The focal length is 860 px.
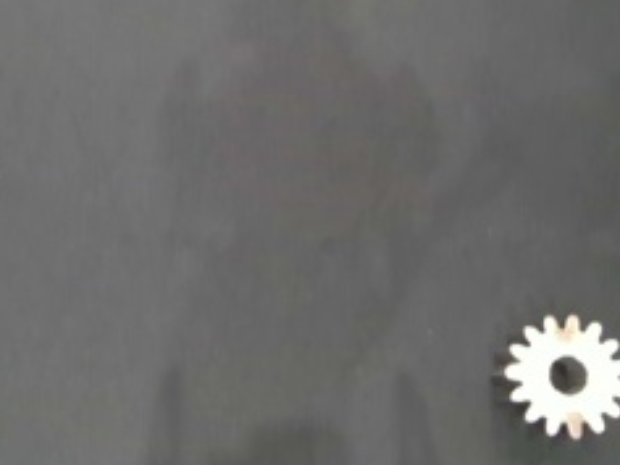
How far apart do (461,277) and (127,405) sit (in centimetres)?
16.7

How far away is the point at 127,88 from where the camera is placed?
42.6cm

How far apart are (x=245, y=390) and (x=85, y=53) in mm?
189

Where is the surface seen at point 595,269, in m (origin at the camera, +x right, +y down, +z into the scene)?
(0.132, 0.017, 0.412)

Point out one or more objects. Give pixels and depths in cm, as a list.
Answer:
- smaller gear (566, 374): 40.3 cm

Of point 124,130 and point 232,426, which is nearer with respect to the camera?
point 232,426

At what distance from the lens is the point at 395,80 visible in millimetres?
430

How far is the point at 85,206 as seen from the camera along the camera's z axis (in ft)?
1.357

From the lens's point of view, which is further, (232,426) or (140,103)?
(140,103)

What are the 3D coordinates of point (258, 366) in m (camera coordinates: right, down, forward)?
(-0.025, 0.062, 0.400)

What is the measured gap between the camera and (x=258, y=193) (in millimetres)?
417

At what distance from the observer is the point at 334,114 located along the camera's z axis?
42.6 cm

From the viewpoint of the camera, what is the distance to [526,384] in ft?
1.305

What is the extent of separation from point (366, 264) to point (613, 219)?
0.390ft

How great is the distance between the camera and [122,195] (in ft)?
1.361

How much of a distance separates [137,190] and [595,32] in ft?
0.796

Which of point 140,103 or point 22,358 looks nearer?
point 22,358

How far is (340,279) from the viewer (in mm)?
409
